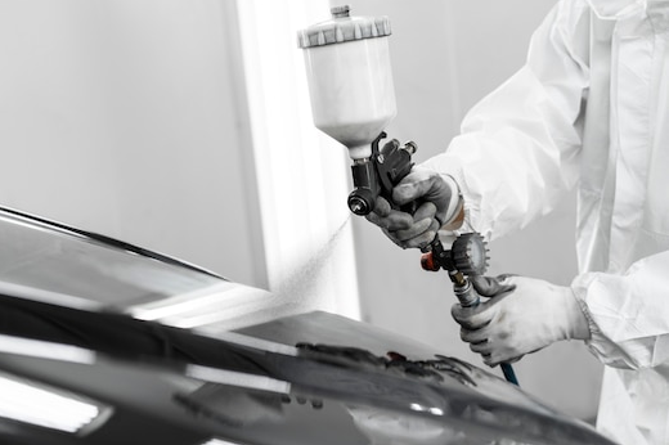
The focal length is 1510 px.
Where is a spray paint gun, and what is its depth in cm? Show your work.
Location: (362, 129)
Edge pixels: (320, 23), (516, 383)
Span in pixels = sqrt((516 - 320)**2 + (383 - 23)**2) = 410 px
Physical span ~ 39.2 cm
Distance = focal length * physical span / span in pixels = 1510 * 39.2 / 410 = 144.4 cm
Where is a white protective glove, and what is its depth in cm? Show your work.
Location: (519, 318)
Edge pixels: (457, 322), (582, 311)
Span in pixels = sqrt((582 - 457)**2 + (322 - 311)**2) = 125 px
Physical span ~ 14.0 cm
Distance = focal length * physical span / span in pixels = 1510 * 14.0 / 125 = 169.1 cm
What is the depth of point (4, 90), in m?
2.45
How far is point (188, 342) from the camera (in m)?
1.09
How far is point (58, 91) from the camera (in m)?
2.51
